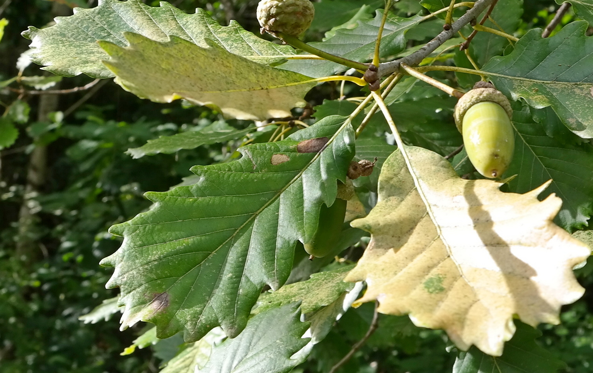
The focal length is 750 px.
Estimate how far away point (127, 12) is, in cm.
31.3
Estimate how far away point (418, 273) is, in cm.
22.8
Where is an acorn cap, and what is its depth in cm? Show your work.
Location: (479, 97)
Opposite edges: (455, 109), (504, 95)
Span in pixels = sqrt((504 - 455)**2 + (109 - 95)**2) = 51 px
Physical span ~ 1.8 cm
Depth = focal length * physical span / span in pixels = 750 * 1.8 / 51 = 26.5 cm
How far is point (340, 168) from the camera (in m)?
0.275
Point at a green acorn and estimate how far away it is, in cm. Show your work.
Location: (486, 129)
Opposite edges: (478, 83), (496, 176)
Span in pixels = sqrt((496 - 478)**2 + (176 - 83)**2) = 95 px
Physical span ~ 3.1 cm
Depth = focal length * physical span / span in pixels = 750 * 3.1 / 95 = 24.5 cm
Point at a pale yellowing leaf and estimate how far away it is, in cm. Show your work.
Location: (206, 77)
Opposite edges: (99, 43), (303, 100)
Span in pixels = sqrt((303 - 99)**2 + (100 - 43)**2) = 212 px
Physical span ~ 7.2 cm
Depth = focal length * physical span / span in pixels = 750 * 7.2 / 212 = 25.5 cm
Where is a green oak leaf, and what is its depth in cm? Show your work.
Location: (228, 233)
Opposite edges: (122, 318), (352, 130)
Span in pixels = sqrt((352 - 122)**2 + (318 - 130)**2) = 297 px
Physical span ~ 10.6 cm
Depth = focal length * physical span / span in pixels = 750 * 10.6 / 297 = 26.8 cm
